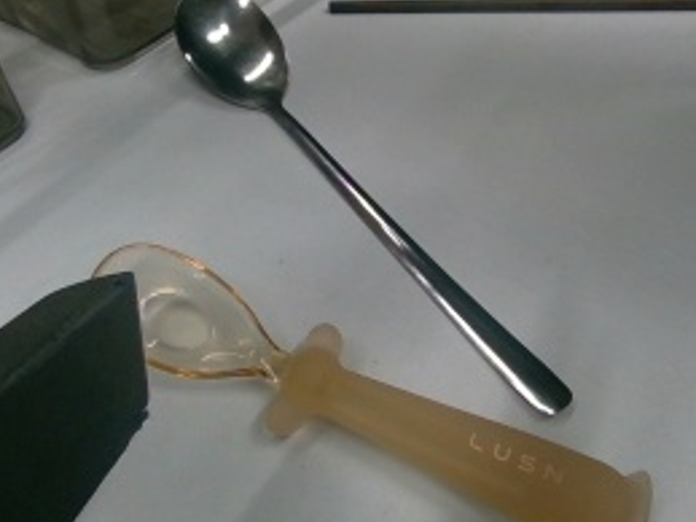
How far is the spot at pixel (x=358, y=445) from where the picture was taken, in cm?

13.2

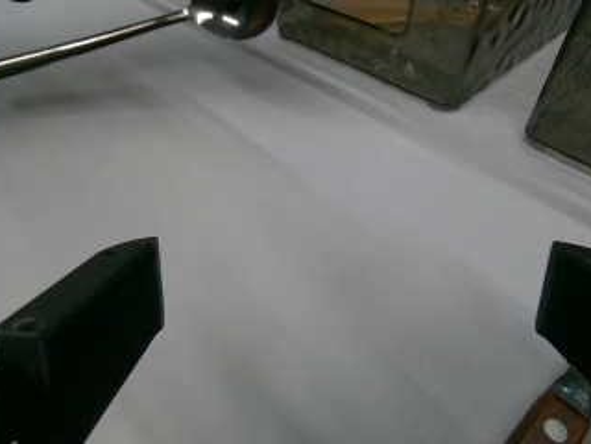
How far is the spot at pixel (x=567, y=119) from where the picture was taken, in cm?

17.5

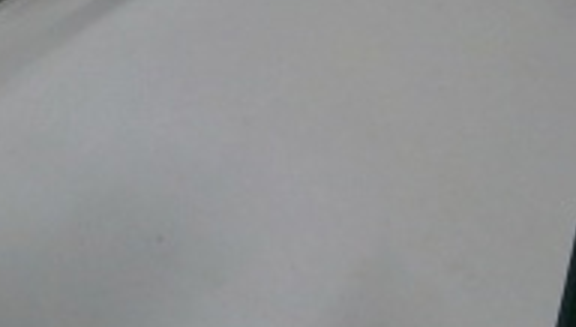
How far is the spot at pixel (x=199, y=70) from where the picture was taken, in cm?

20.6

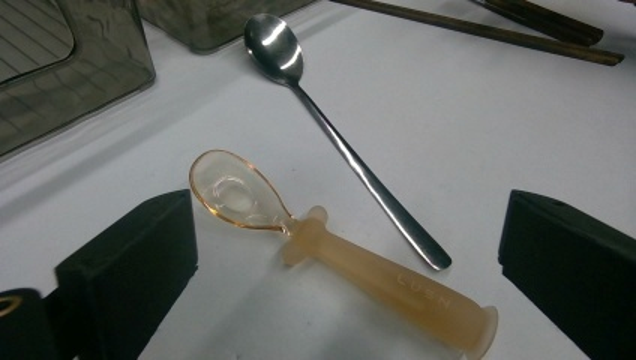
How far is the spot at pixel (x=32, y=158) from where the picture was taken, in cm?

14.4

